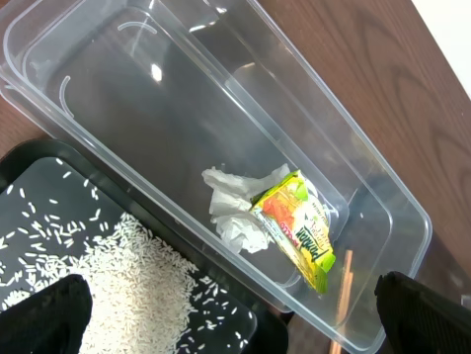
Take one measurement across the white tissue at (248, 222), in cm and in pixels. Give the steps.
Physical size ≈ 6.5 cm
Edge pixels: (246, 177), (250, 252)
Size in pixels = sqrt((250 - 246)^2 + (252 - 177)^2) = 75 px
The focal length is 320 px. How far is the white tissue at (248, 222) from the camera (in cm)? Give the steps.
Distance = focal length * physical size / size in pixels = 320 * 6.5 / 75 = 27.7 cm
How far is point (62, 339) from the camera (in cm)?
8.2
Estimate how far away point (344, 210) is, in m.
0.355
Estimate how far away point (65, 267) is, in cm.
24.0
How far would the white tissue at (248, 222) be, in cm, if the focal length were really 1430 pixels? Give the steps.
Distance = focal length * physical size / size in pixels = 1430 * 6.5 / 75 = 123.9 cm
